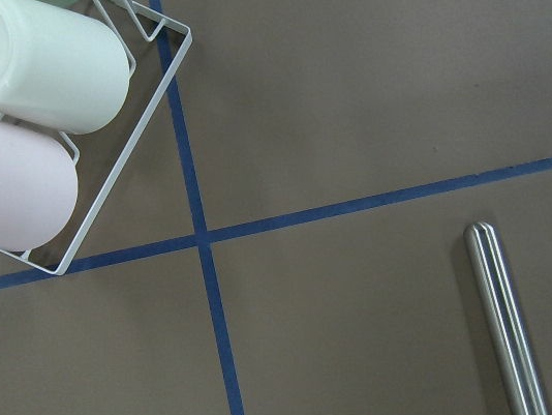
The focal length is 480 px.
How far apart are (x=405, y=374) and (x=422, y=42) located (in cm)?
28.2

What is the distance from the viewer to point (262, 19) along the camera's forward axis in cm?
42.7

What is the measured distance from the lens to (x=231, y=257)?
38.0 centimetres

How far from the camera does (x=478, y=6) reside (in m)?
0.441

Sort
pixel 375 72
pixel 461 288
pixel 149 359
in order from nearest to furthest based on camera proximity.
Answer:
1. pixel 149 359
2. pixel 461 288
3. pixel 375 72

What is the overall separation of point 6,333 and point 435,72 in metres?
0.408

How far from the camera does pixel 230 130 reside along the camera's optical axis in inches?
15.86

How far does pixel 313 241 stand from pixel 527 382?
0.637 ft

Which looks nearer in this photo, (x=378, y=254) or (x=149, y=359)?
(x=149, y=359)

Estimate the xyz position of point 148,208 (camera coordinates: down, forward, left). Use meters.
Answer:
(0.001, 0.385, 0.102)

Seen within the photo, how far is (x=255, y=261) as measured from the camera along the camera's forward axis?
380mm

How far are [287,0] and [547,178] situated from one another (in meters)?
0.271

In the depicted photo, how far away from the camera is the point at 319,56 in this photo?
1.385 ft

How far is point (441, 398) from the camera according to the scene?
0.364m

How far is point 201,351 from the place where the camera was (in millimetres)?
363

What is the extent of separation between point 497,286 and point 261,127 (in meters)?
0.228

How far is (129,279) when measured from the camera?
0.372 metres

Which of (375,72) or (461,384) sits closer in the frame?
(461,384)

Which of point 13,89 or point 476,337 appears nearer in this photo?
point 13,89

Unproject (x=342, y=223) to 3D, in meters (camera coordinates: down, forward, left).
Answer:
(0.013, 0.390, -0.054)

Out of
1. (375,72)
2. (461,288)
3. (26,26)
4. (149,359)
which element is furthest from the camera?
(375,72)

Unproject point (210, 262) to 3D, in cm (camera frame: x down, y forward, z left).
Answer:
(4.3, 37.8, 5.2)

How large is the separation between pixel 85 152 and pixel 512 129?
0.359 m
